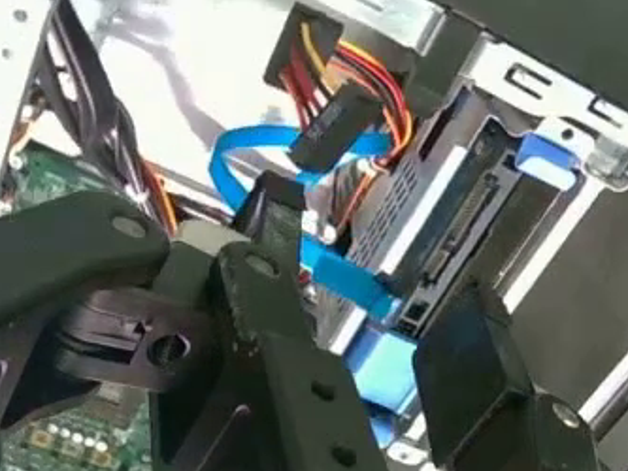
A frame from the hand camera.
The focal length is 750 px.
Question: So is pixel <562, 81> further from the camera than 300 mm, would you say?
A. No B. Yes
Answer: A

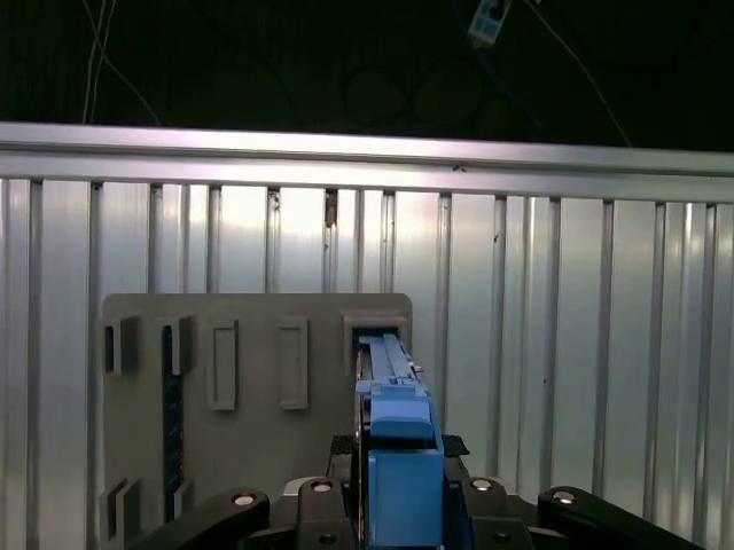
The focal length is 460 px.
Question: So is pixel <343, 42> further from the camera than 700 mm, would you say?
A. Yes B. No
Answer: A

